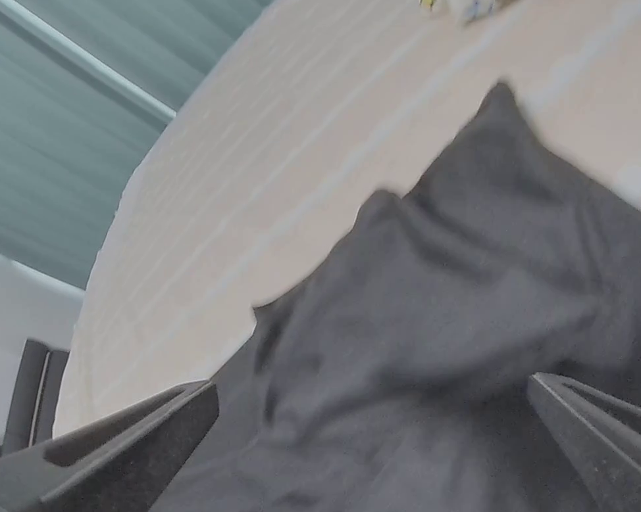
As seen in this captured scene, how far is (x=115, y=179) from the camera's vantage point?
67.19 inches

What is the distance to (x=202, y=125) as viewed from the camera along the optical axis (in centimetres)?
72.9

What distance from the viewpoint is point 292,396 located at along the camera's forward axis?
0.186m

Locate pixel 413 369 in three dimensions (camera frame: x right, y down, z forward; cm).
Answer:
(3.9, 5.0, 14.2)

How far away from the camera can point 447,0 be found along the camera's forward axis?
224 millimetres

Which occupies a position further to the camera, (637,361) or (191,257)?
(191,257)

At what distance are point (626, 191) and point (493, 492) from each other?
5.19 inches

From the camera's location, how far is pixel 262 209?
332 mm

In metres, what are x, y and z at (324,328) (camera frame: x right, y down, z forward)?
(0.002, 0.041, 0.194)

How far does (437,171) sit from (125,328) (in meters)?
0.550

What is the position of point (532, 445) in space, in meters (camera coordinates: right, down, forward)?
(0.071, 0.068, 0.098)

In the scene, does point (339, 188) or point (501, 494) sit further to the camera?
point (339, 188)

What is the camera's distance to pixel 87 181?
1.678 meters

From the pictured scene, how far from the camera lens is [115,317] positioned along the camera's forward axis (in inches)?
24.14

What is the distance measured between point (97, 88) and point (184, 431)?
1.791 metres

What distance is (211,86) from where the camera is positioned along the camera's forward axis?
2.994 feet

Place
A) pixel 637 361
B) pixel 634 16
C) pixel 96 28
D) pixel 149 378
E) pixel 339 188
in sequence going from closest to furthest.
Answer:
1. pixel 637 361
2. pixel 634 16
3. pixel 339 188
4. pixel 149 378
5. pixel 96 28

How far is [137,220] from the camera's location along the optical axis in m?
0.824

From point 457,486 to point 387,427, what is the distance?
0.133ft

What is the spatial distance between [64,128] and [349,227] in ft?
6.120

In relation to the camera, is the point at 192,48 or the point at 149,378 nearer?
the point at 149,378

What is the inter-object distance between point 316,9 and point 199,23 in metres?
1.019

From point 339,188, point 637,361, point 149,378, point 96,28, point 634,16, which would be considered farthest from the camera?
point 96,28
